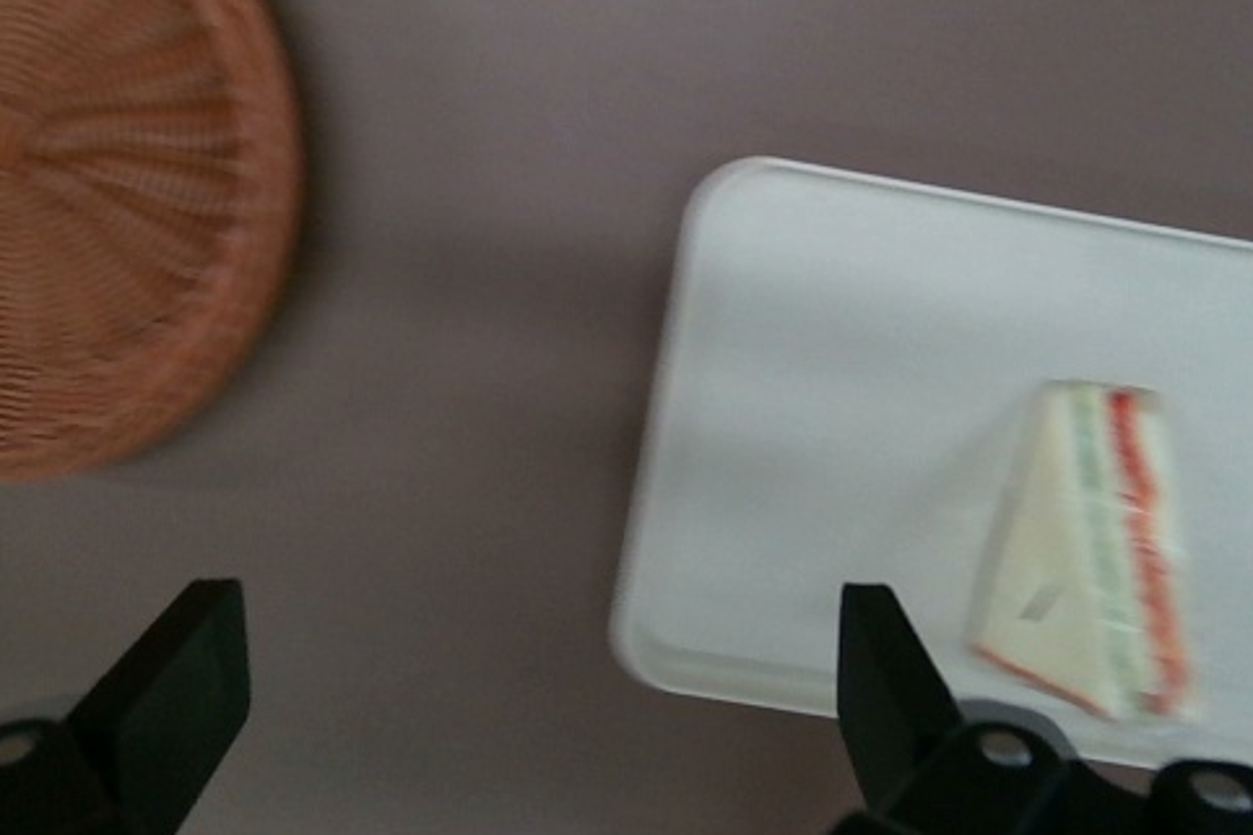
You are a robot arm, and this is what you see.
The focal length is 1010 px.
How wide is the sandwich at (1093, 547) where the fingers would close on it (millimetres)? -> 86 millimetres.
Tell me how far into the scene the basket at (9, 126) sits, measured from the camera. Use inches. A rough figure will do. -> 18 inches.
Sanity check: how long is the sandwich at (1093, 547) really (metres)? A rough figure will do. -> 0.16 metres.
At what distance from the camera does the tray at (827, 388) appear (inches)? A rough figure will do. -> 19 inches.
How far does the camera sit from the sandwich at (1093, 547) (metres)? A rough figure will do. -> 0.48 metres.
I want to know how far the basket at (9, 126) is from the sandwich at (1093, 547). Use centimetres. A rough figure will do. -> 54 centimetres.
